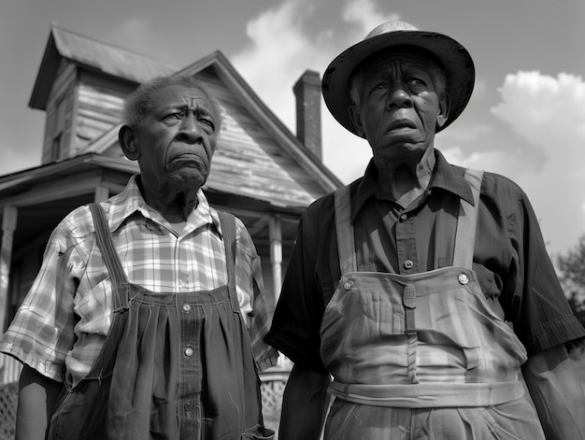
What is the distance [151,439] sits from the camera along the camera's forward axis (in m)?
2.04

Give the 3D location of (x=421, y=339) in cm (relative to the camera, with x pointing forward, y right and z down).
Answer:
(174, 39, 36)

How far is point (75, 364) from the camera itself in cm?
212

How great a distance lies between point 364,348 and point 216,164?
37.1 ft

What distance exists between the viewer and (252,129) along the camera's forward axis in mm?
13719

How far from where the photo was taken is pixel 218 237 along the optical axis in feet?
8.36

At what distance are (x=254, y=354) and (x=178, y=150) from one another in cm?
94

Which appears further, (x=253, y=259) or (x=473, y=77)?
(x=253, y=259)

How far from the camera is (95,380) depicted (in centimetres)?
208

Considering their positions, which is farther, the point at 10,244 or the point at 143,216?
the point at 10,244

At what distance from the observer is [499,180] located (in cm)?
198

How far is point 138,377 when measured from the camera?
205cm

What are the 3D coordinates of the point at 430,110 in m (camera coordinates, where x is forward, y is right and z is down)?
(2.03, 0.48, -0.38)

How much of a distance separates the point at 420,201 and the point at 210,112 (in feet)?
3.53

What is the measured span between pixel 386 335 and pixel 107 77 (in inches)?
508

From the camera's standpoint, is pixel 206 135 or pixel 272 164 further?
pixel 272 164

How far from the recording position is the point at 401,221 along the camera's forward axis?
1.96 metres

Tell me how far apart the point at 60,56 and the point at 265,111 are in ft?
17.1

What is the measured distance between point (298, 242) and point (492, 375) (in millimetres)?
863

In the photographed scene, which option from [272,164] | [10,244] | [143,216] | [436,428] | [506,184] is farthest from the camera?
[272,164]

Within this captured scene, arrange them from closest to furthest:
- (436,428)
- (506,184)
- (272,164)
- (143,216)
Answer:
(436,428), (506,184), (143,216), (272,164)

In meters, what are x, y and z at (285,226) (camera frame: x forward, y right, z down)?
(11.99, -0.14, 0.13)

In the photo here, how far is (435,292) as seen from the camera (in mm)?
1776
